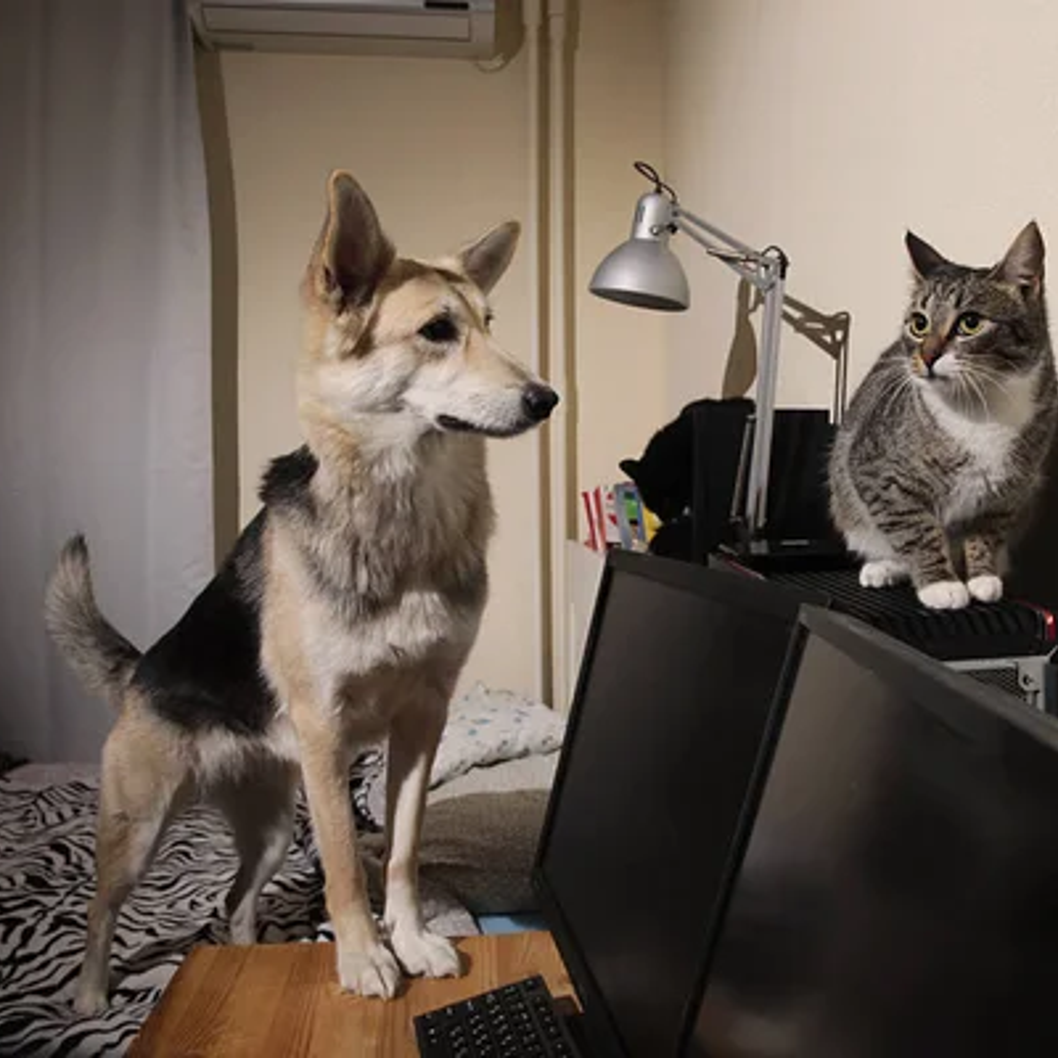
**Question:** What's the depth to the dog near column 324, row 601? Answer in m.
**Answer:** 1.137 metres

**Question:** How far do you reckon the surface at column 395, row 527 is from the dog near column 324, row 601? Answer in m.
**Answer:** 0.105 metres

**Question:** Estimate the camera's range to the surface at column 382, row 644. Answer in m.
**Answer:** 1.135 metres

**Question:** depth from camera for the surface at column 395, row 527
Answer in m.
**Answer:** 1.155 metres

**Question:** Estimate the camera's range to the surface at column 305, row 670. Answer in m.
**Answer:** 1.137 metres

**Question:** In this picture, how far from the camera is the surface at column 376, row 371? Answer in m.
**Answer:** 1.156 metres

**Question:** What's the length of the vector from the surface at column 305, row 670 to the surface at column 376, row 371? Answer in m.
**Answer:** 0.319 metres

